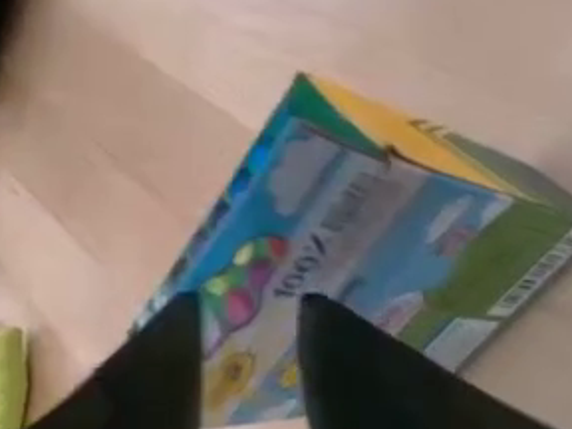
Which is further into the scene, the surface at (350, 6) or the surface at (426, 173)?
The surface at (350, 6)
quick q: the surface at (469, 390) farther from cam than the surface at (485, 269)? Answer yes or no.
No
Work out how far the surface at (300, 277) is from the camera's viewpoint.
12 cm
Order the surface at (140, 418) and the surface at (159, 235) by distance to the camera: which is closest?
The surface at (140, 418)
